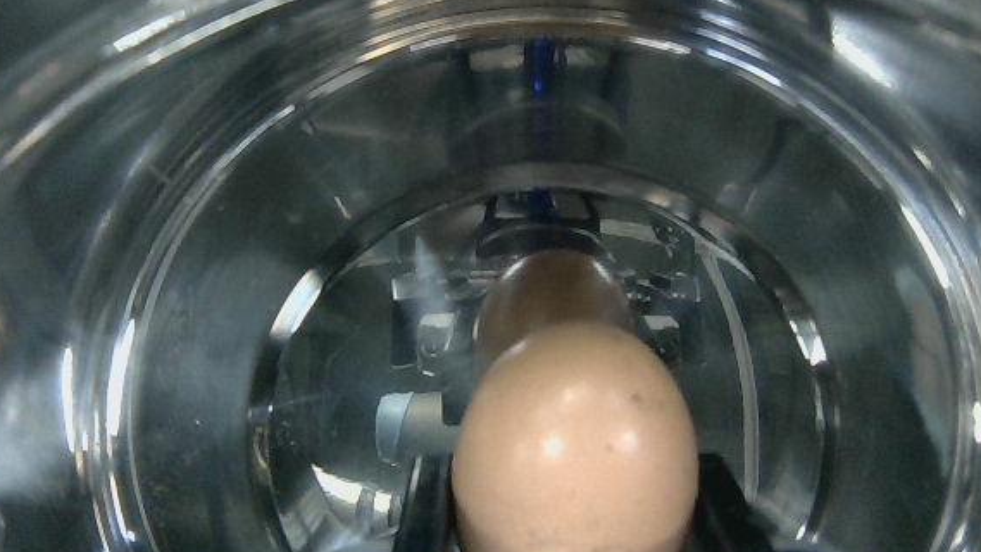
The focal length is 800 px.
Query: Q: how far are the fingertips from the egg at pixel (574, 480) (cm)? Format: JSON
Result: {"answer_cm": 5.3}
